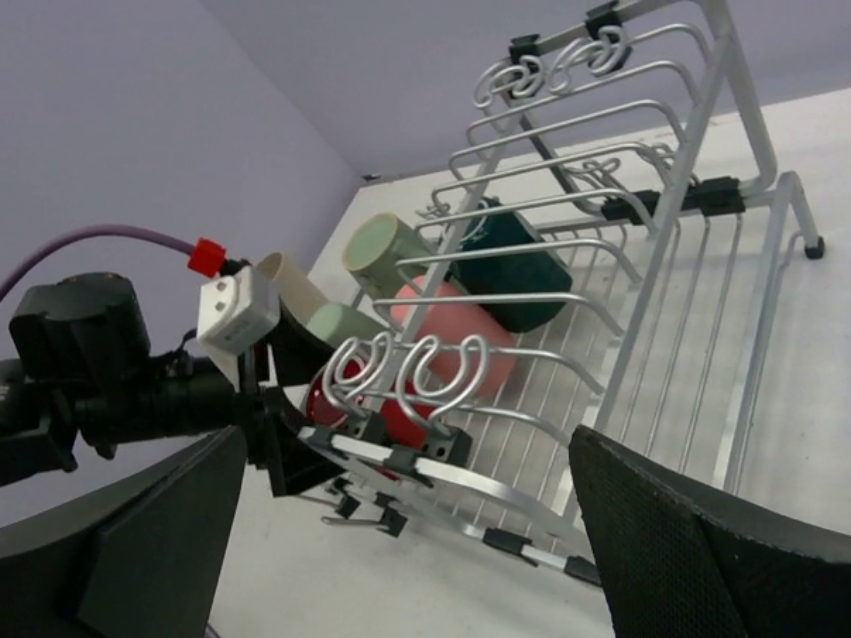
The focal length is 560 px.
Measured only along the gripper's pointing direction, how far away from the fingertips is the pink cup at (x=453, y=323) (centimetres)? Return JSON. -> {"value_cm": 21.6}
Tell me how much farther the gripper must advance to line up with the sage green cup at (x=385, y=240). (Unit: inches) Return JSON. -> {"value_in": 13.2}
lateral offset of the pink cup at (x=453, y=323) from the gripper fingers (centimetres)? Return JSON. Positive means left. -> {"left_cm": -3.5}
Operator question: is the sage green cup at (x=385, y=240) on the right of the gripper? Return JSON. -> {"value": false}
